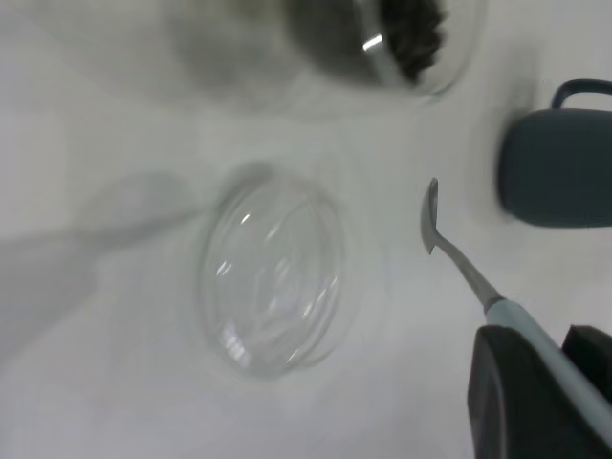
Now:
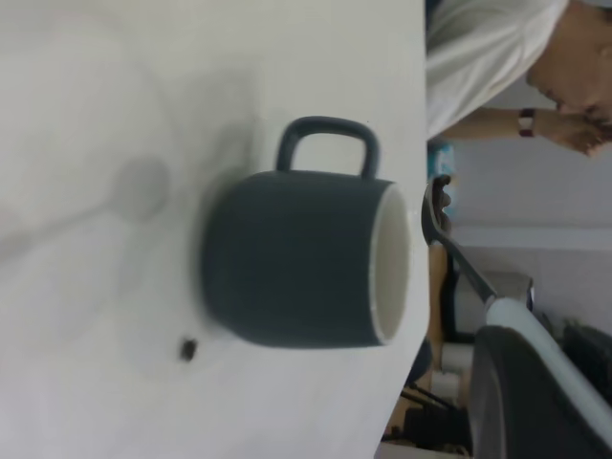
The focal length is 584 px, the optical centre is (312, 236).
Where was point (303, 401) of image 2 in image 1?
[534, 315]
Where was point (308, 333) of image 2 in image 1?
[569, 217]
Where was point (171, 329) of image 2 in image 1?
[476, 206]
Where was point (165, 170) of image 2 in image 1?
[487, 108]
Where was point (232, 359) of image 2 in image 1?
[500, 249]
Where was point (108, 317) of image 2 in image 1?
[454, 180]
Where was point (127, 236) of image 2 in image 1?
[467, 138]
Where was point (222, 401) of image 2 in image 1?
[492, 273]
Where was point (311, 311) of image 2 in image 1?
[574, 201]
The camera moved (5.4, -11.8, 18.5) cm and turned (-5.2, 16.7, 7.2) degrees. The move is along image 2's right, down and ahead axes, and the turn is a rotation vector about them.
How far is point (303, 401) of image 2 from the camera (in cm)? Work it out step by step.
Match in image 1: (534, 315)
Lens distortion: small
Without the rotation = (534, 315) rotated by (5.2, -16.7, -7.2) degrees = (358, 242)
Parallax in y = 242 - 401 = -159 px
Pixels from centre = 242 - 236 = 6 px
Depth = (focal length * move down - pixels from centre * move ahead) / parallax = (584 * (-11.8) - 6 * 18.5) / (-159) = (-6891.2 - 111) / (-159) = -7002.2 / (-159) = 44.0 cm
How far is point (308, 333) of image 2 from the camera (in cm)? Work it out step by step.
Match in image 1: (569, 217)
Lens distortion: small
Without the rotation = (569, 217) rotated by (5.2, -16.7, -7.2) degrees = (379, 147)
Parallax in y = 147 - 333 = -186 px
Pixels from centre = 147 - 236 = -89 px
Depth = (focal length * move down - pixels from centre * move ahead) / parallax = (584 * (-11.8) - (-89) * 18.5) / (-186) = (-6891.2 - (-1646.5)) / (-186) = -5244.7 / (-186) = 28.2 cm
